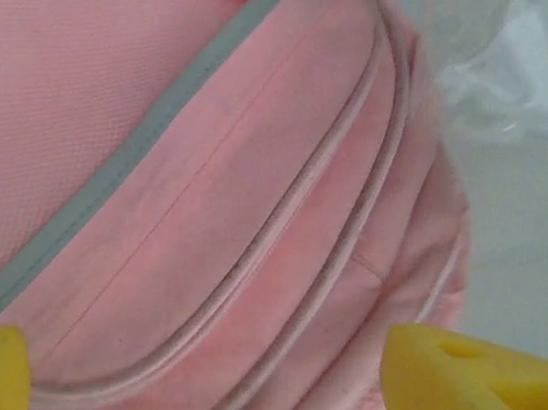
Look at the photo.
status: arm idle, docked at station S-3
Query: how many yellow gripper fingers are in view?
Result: Two fingers.
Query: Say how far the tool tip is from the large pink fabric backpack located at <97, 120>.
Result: I'd put it at 123 millimetres.
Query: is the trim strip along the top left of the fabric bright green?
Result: No, that trim strip is grey.
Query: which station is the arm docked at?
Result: The arm is docked at station S-3.
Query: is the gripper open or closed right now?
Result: It's open, with the fingers well apart.
